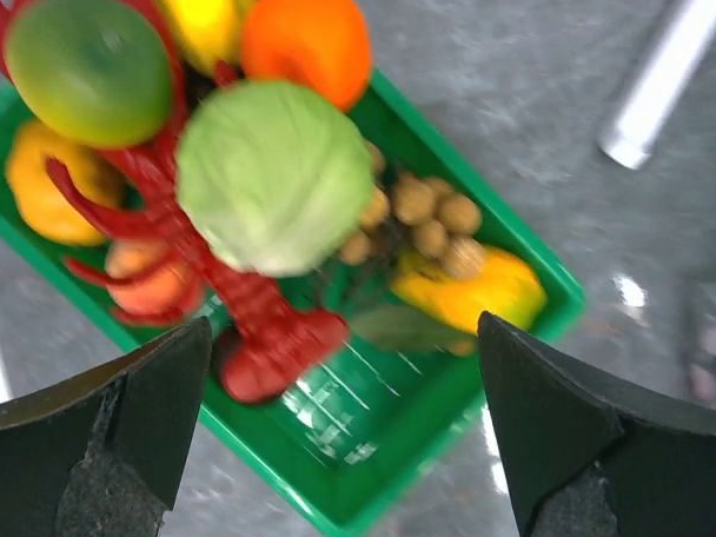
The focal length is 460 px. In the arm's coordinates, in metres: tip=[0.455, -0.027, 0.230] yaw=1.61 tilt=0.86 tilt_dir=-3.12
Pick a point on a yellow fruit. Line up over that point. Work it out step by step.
Yellow fruit: at (206, 14)
Going straight down, the gripper lands at: (340, 292)
Error right in the picture ≈ -0.081 m
Error up in the picture ≈ 0.172 m
Picture right, in the arm's axes = (cos(yaw), sin(yaw)) = (cos(1.61), sin(1.61)) = (-0.039, 0.999)
Picture up, in the arm's axes = (-sin(yaw), cos(yaw)) = (-0.999, -0.039)
Move = error right × picture right + error up × picture up = -0.081 × (-0.039, 0.999) + 0.172 × (-0.999, -0.039) = (-0.169, -0.088) m
Goal = tip + move = (0.455, -0.027) + (-0.169, -0.088) = (0.286, -0.115) m
Distance to move = √((-0.169)² + (-0.088)²) = 0.191 m
Lined up already (within 0.02 m)? 0.191 ≥ 0.02, so no
